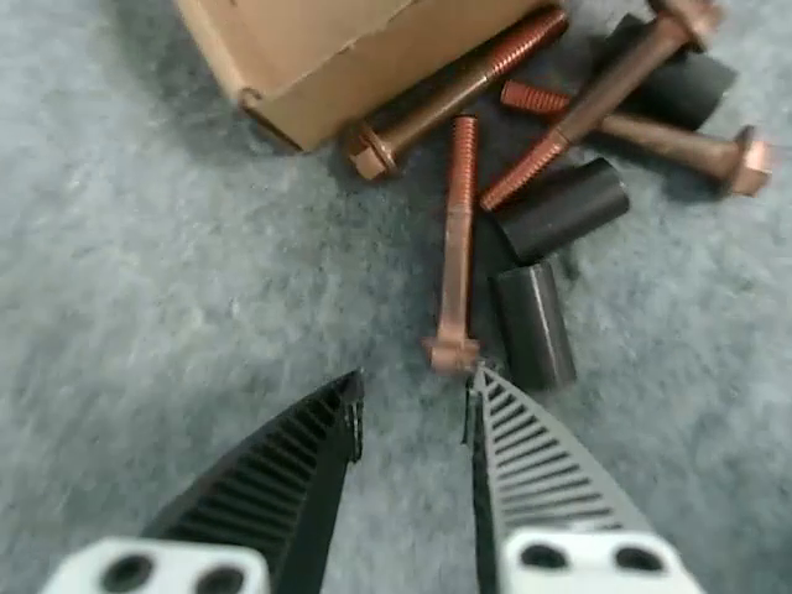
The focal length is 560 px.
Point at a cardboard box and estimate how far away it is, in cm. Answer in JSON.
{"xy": [309, 48], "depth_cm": 17.5}
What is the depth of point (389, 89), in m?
0.162
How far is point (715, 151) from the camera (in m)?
0.149
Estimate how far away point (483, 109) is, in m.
0.170
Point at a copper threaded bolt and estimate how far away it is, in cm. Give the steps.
Position in the image: (373, 151)
Endpoints: (354, 163), (560, 35)
Apparent size = √((560 - 354)² + (163 - 35)²) = 243 px
Real size ≈ 7.1 cm
Distance from the camera = focal length × real size / apparent size = 560 × 7.1 / 243 = 16.4 cm
